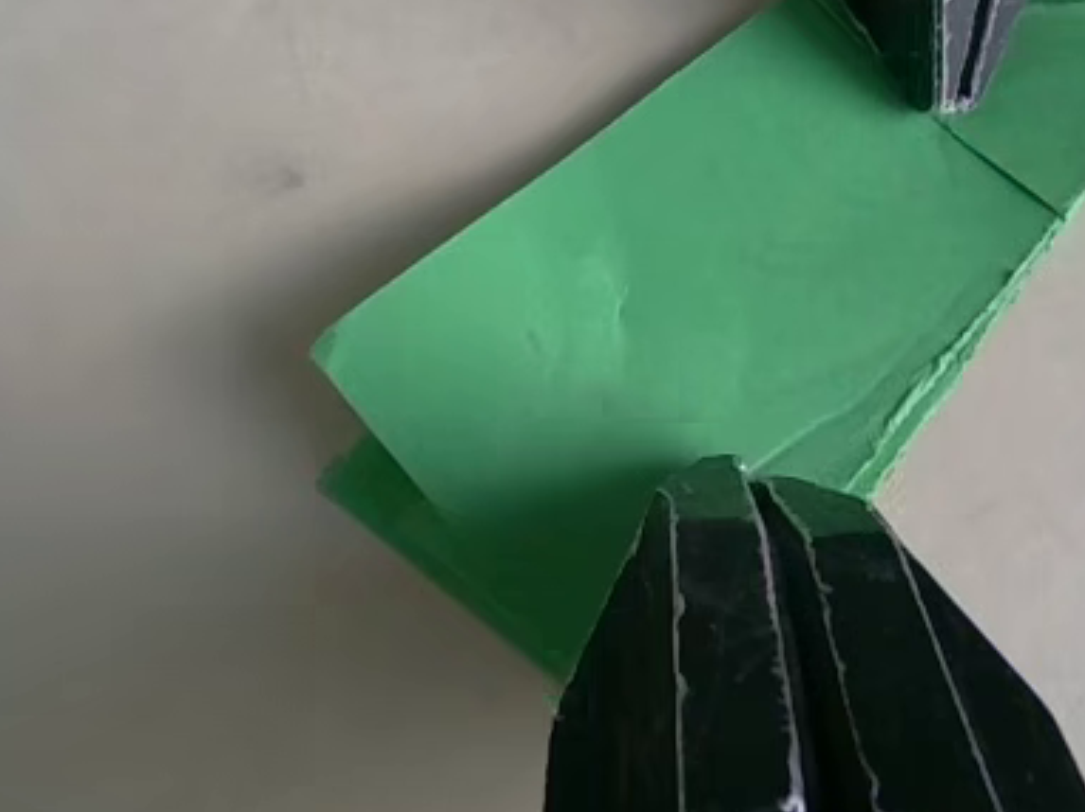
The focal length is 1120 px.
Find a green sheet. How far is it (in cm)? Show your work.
Pixel: (771, 265)
Endpoints: (677, 73), (926, 415)
Size in pixels = sqrt((926 - 677)^2 + (415 - 73)^2) = 423 px
Actual size ≈ 4.5 cm
Distance from the camera = focal length * actual size / size in pixels = 1120 * 4.5 / 423 = 11.9 cm
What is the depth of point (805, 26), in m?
0.128
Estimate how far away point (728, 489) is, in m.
0.094
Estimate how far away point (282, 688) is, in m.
0.087
